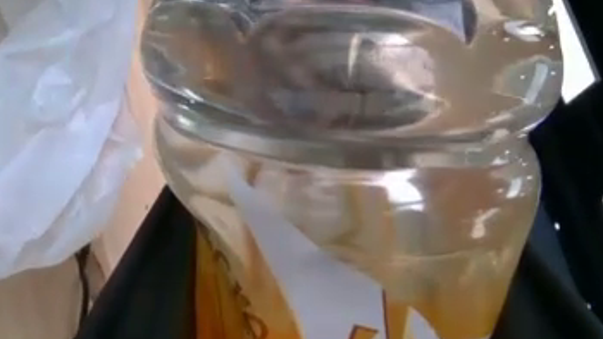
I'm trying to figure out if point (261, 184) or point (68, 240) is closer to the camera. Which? Point (261, 184)
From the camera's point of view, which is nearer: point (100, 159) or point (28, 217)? Point (28, 217)
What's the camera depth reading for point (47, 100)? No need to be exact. Approx. 31 cm
